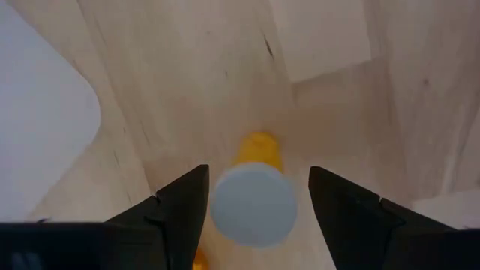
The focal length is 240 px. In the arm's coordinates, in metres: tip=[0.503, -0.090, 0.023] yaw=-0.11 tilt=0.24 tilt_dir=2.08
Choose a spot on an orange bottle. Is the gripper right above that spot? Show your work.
Orange bottle: pixel (252, 196)
Spot straight below the gripper: (264, 179)
Offset right in the image ~ -0.002 m
Offset up in the image ~ 0.005 m (measured parallel to the ground, though from here the point appears below the landing spot)
Image right, in the arm's axes = (cos(yaw), sin(yaw)) = (cos(-0.11), sin(-0.11)) = (0.994, -0.110)
Image up, in the arm's axes = (-sin(yaw), cos(yaw)) = (0.110, 0.994)
Move = offset right * image right + offset up * image up = -0.002 * (0.994, -0.110) + 0.005 * (0.110, 0.994) = (-0.001, 0.005) m
Target = tip + move = (0.503, -0.090) + (-0.001, 0.005) = (0.502, -0.085) m
Distance to move = sqrt((-0.001)**2 + 0.005**2) = 0.005 m
Lined up (within 0.02 m)? 0.005 < 0.02, so yes
